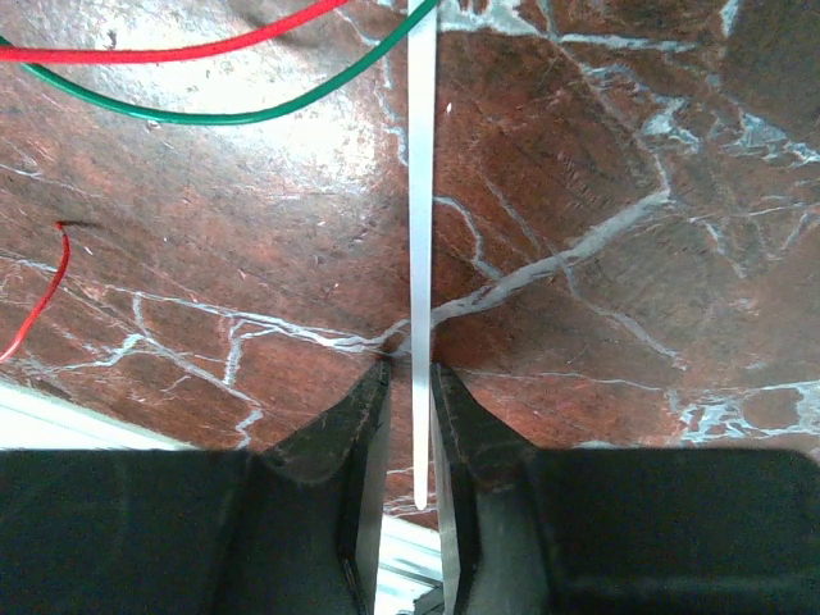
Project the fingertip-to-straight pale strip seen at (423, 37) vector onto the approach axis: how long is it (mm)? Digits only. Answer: 17
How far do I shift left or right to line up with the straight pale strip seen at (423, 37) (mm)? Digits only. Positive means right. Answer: 8
